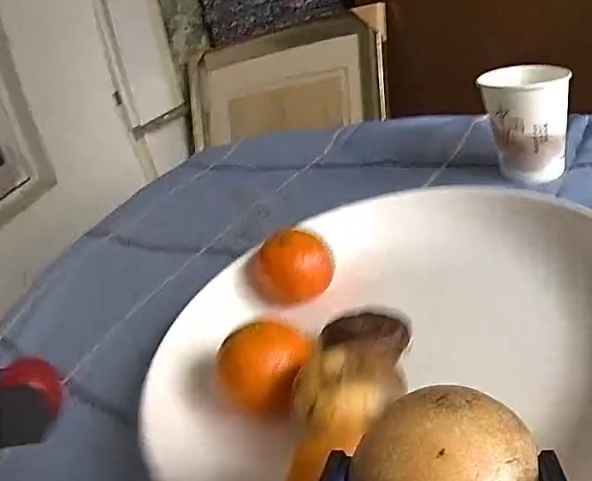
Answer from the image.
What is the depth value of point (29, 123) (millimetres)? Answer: 1296 mm
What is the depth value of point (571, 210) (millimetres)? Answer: 265 mm
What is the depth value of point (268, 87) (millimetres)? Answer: 1444 mm
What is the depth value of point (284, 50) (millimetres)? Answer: 1388 mm
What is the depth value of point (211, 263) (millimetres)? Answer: 430 mm
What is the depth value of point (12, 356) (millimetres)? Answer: 418 mm
